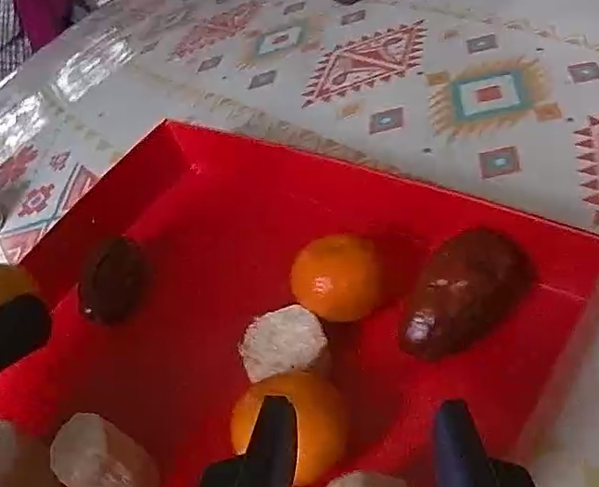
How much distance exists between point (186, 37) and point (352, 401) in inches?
15.56

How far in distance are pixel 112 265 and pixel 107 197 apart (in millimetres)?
53

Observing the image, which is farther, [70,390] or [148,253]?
[148,253]

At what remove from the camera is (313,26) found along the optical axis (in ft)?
1.348

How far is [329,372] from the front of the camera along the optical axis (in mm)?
194

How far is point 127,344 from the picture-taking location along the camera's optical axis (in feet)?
0.804

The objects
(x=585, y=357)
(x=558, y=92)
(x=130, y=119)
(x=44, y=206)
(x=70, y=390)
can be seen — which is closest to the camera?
(x=585, y=357)

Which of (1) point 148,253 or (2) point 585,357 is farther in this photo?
(1) point 148,253

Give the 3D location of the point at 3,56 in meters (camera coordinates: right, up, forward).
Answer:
(-0.578, 0.362, 0.954)

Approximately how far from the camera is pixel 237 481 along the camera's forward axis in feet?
0.292

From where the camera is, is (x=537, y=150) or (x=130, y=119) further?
(x=130, y=119)

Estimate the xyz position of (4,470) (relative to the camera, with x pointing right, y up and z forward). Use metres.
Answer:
(-0.112, -0.082, 0.180)

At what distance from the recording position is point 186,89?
1.328 feet

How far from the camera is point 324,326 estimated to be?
214 millimetres

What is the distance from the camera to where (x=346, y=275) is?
195mm

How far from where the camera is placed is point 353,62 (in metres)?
0.352

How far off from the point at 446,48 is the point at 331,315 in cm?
21.1

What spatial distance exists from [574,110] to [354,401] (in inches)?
7.14

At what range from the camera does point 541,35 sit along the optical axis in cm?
31.2

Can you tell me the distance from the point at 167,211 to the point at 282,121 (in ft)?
0.282

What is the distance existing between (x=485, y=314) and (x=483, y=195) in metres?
0.078

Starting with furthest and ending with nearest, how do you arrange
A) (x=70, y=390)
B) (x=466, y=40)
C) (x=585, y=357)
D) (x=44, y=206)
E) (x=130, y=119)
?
(x=130, y=119), (x=44, y=206), (x=466, y=40), (x=70, y=390), (x=585, y=357)

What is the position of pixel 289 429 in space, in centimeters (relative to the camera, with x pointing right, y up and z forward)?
(-0.2, -3.7, 10.9)
